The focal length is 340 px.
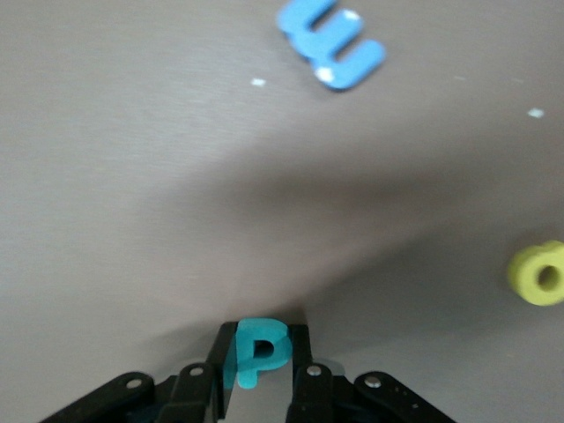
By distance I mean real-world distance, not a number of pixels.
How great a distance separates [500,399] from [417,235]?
0.092 meters

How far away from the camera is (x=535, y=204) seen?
0.143 meters

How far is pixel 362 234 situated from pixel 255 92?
74 millimetres

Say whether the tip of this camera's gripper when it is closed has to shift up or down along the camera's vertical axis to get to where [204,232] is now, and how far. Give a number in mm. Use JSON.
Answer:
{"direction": "up", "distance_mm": 55}

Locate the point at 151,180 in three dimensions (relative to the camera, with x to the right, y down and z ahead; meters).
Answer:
(-0.056, -0.015, 0.143)

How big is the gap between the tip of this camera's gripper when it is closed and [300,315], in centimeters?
2.7

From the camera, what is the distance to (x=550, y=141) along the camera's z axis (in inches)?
5.43

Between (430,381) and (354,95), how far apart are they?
5.27 inches

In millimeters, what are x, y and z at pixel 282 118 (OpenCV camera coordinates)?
(-1, -39, 138)

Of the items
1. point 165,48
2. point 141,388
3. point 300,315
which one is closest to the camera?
point 141,388

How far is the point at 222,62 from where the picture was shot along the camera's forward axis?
13.4cm

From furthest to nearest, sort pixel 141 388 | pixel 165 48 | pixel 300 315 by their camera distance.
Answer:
1. pixel 300 315
2. pixel 165 48
3. pixel 141 388

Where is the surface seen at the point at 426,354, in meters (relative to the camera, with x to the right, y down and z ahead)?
(0.065, 0.064, 0.156)

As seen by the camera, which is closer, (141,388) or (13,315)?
(141,388)

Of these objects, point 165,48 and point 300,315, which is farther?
point 300,315

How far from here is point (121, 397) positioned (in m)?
0.101

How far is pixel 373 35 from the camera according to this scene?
13.2 cm

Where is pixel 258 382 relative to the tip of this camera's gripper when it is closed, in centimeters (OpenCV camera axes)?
(-0.2, 1.6, -0.4)

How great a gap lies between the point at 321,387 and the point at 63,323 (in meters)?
0.124

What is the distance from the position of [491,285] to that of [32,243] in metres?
0.204

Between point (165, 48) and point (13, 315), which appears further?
point (13, 315)

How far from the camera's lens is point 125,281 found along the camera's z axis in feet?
0.499

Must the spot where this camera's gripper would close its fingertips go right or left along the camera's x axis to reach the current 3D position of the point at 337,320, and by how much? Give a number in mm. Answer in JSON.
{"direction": "right", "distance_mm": 34}

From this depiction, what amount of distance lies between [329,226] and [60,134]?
0.119m

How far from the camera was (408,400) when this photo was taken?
0.100m

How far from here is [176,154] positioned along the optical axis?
0.141 m

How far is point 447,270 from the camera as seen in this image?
0.149 m
